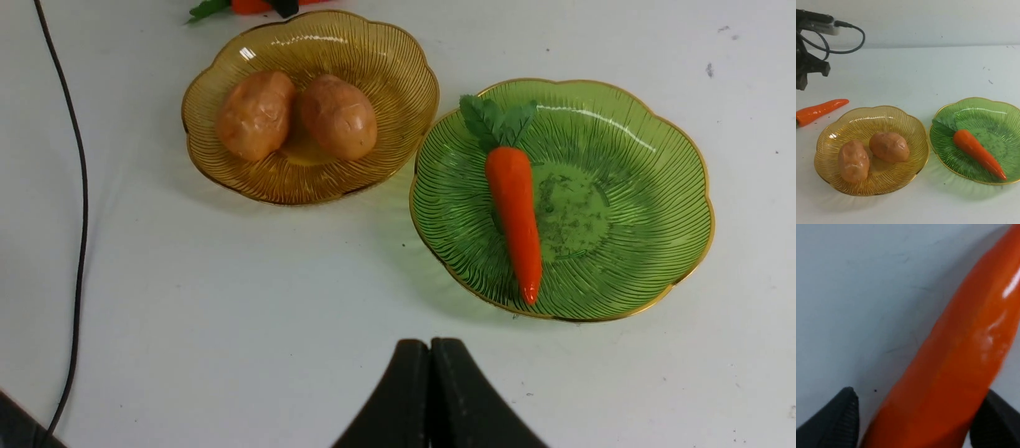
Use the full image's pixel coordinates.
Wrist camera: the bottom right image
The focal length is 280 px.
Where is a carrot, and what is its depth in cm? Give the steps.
Pixel: (965, 342)
Edge pixels: (935, 324), (1001, 363)
Size in the image = √((1001 - 935)² + (363 - 324)²) = 77 px
Real size ≈ 2.5 cm
Depth = focal length · real size / size in the image = 280 · 2.5 / 77 = 9.1 cm
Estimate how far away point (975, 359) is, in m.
0.087
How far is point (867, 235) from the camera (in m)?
0.111
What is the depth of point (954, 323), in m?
0.090
